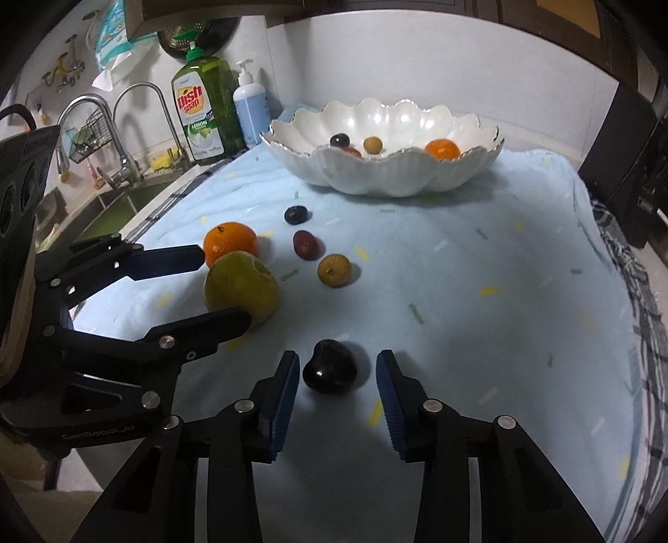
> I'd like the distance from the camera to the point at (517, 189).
Approx. 24.5 cm
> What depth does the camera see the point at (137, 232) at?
Approx. 27.3 cm
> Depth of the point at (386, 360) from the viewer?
Approx. 10.4 cm
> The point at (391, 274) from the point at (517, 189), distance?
Approx. 22.9 cm
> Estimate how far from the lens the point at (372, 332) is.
Approx. 14.8 cm
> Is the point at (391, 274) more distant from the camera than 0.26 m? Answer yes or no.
No
